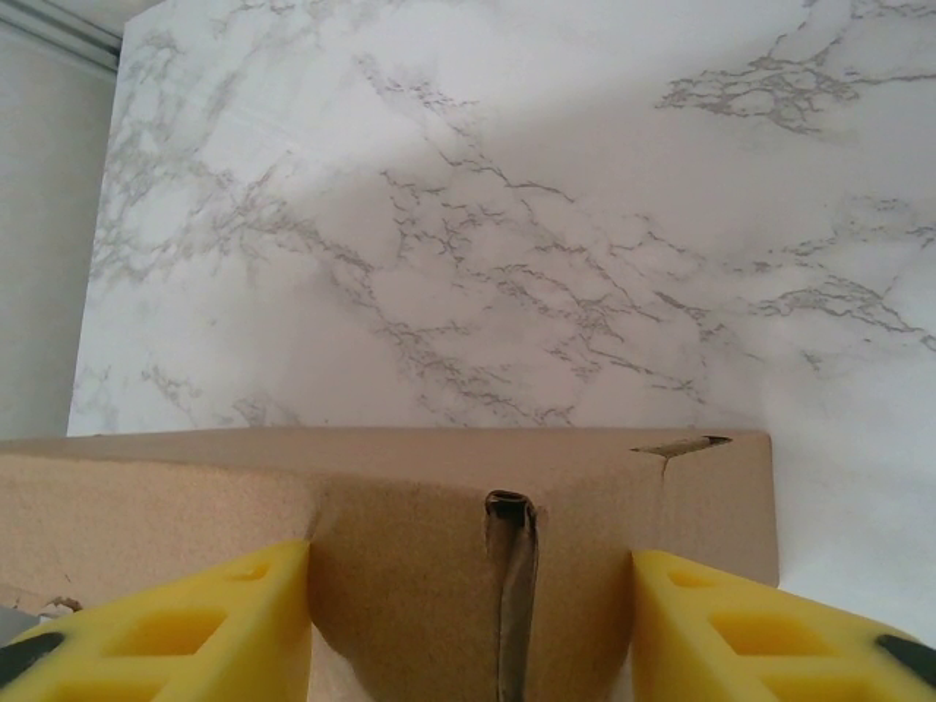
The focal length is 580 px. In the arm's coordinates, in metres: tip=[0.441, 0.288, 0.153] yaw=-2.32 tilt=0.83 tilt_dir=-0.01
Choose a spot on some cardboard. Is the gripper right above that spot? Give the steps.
Cardboard: at (470, 578)
Where the gripper would land: (471, 577)
Error right in the image ≈ 0.011 m
Error up in the image ≈ 0.004 m
Image right, in the arm's axes = (cos(yaw), sin(yaw)) = (cos(-2.32), sin(-2.32)) = (-0.681, -0.732)
Image up, in the arm's axes = (-sin(yaw), cos(yaw)) = (0.732, -0.681)
Move = error right * image right + error up * image up = 0.011 * (-0.681, -0.732) + 0.004 * (0.732, -0.681) = (-0.005, -0.011) m
Goal = tip + move = (0.441, 0.288) + (-0.005, -0.011) = (0.436, 0.277) m
Distance to move = sqrt((-0.005)^2 + (-0.011)^2) = 0.012 m
Lined up (within 0.02 m)? 0.012 < 0.02, so yes
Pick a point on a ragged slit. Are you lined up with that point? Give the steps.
Ragged slit: at (512, 515)
Where the gripper would land: (471, 577)
Error right in the image ≈ 0.017 m
Error up in the image ≈ 0.012 m
Image right, in the arm's axes = (cos(yaw), sin(yaw)) = (cos(-2.32), sin(-2.32)) = (-0.681, -0.732)
Image up, in the arm's axes = (-sin(yaw), cos(yaw)) = (0.732, -0.681)
Move = error right * image right + error up * image up = 0.017 * (-0.681, -0.732) + 0.012 * (0.732, -0.681) = (-0.003, -0.021) m
Goal = tip + move = (0.441, 0.288) + (-0.003, -0.021) = (0.438, 0.267) m
Distance to move = sqrt((-0.003)^2 + (-0.021)^2) = 0.021 m
Lined up (within 0.02 m)? 0.021 >= 0.02, so no
